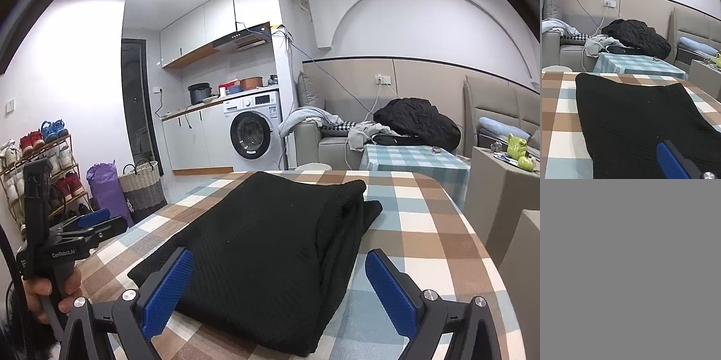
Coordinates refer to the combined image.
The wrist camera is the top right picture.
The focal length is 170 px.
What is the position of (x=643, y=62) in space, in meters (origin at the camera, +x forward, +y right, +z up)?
(1.516, 0.109, 0.240)

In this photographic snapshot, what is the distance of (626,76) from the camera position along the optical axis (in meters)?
0.676

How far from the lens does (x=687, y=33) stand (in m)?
2.965

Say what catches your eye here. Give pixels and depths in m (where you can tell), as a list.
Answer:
- checked tablecloth [542,128]: 0.281 m
- black knit garment [648,133]: 0.317 m
- small checked table [635,63]

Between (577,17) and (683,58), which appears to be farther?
(683,58)

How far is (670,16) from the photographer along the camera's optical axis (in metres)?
2.782

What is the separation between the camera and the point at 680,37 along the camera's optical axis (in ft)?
9.592

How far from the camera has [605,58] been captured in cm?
154.1

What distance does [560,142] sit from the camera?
26.0 centimetres

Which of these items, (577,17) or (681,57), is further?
(681,57)

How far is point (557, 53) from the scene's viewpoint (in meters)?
1.594

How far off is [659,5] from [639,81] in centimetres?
240.8

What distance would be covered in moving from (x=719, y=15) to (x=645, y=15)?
2009mm

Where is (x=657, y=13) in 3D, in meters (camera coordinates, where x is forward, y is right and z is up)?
(2.595, 0.498, 1.253)

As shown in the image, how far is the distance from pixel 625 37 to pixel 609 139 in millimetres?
1741

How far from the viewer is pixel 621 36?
1.869m

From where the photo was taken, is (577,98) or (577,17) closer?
(577,98)

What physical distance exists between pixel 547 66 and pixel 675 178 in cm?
176.9
